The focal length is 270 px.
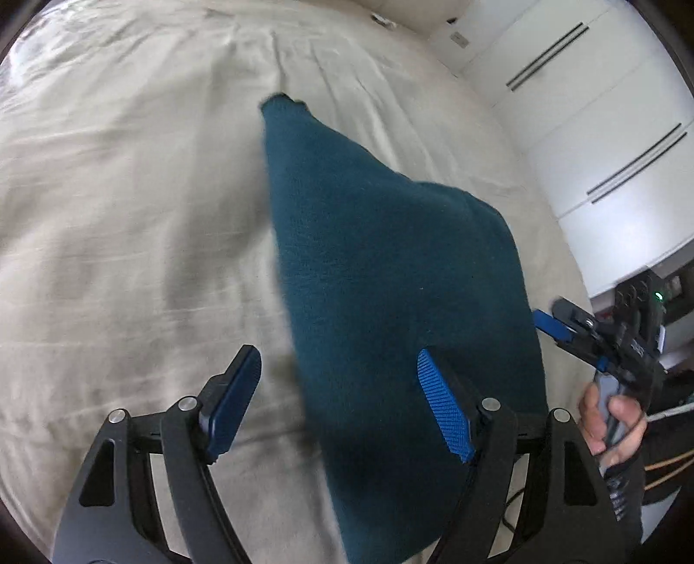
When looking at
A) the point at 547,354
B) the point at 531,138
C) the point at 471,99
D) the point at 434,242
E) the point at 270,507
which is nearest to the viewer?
the point at 270,507

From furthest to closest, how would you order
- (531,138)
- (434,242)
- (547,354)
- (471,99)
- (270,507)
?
1. (531,138)
2. (471,99)
3. (547,354)
4. (434,242)
5. (270,507)

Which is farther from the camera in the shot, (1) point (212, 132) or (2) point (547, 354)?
(2) point (547, 354)

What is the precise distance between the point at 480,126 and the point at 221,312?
84.3 cm

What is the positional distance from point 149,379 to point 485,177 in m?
0.56

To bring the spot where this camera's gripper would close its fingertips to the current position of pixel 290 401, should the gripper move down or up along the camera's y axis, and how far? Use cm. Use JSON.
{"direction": "down", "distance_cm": 3.2}

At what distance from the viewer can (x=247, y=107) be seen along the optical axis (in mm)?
212

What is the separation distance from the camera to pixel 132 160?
5.53 inches

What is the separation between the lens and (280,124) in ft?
0.60

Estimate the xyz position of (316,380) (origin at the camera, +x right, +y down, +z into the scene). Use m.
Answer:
(-0.012, 0.052, 0.138)

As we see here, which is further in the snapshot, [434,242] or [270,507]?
[434,242]

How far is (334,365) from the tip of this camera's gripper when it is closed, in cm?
1.3

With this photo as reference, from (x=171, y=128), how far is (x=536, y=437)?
0.29m

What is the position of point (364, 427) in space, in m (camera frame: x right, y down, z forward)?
(0.014, 0.077, 0.131)

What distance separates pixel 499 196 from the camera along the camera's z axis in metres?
0.43

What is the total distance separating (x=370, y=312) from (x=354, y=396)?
0.155ft

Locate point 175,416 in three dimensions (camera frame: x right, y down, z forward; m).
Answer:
(-0.049, 0.040, 0.063)

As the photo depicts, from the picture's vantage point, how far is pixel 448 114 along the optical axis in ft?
1.65

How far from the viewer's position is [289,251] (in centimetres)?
15.5

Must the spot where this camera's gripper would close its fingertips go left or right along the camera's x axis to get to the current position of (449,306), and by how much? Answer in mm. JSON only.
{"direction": "right", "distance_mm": 74}

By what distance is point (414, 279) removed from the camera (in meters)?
0.16

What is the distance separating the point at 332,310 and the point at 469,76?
2563 millimetres

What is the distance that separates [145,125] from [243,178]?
0.365 ft

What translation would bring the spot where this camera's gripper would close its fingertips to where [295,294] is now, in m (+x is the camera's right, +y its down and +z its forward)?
(-0.024, -0.029, 0.019)

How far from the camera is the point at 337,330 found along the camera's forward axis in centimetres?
14.4

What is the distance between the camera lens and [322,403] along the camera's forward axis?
5.33 inches

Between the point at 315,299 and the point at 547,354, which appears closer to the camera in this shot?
the point at 315,299
